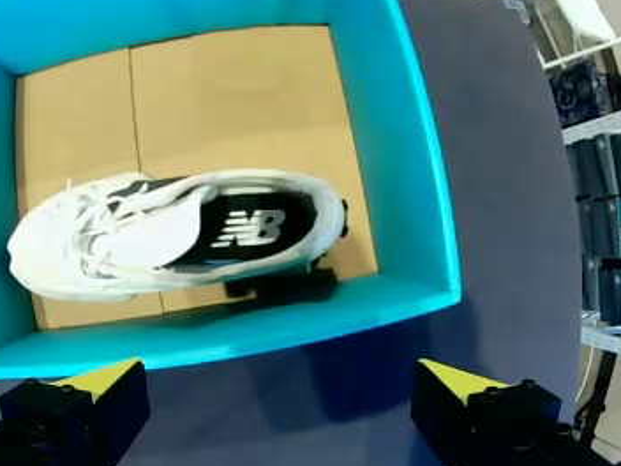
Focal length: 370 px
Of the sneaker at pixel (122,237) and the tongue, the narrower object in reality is the tongue.
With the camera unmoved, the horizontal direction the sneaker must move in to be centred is right.
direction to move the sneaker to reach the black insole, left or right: right
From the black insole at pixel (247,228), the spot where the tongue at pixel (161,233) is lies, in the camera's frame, 4.9 centimetres left, 0.4 centimetres down and 7.0 centimetres back.
